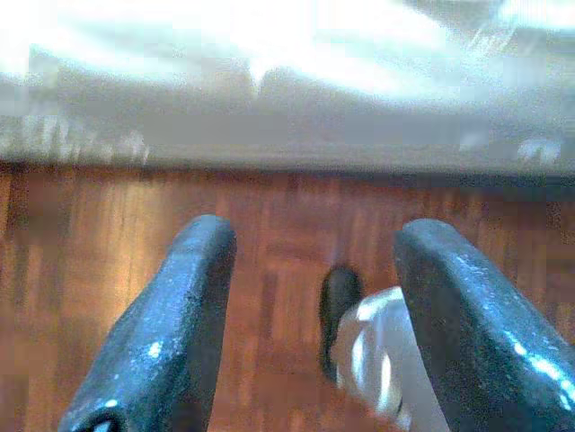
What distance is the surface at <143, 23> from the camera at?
I'd say 0.247 metres.

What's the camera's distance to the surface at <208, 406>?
Close to 0.074 metres.

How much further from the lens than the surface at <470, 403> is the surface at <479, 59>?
The surface at <479, 59> is 0.180 metres farther back.

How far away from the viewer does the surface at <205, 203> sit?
That's 0.684 metres.

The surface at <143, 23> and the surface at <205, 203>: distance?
Around 0.454 metres, point to point.

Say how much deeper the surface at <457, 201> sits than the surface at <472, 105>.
By about 0.368 metres.

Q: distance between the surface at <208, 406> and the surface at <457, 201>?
0.664 metres or so.

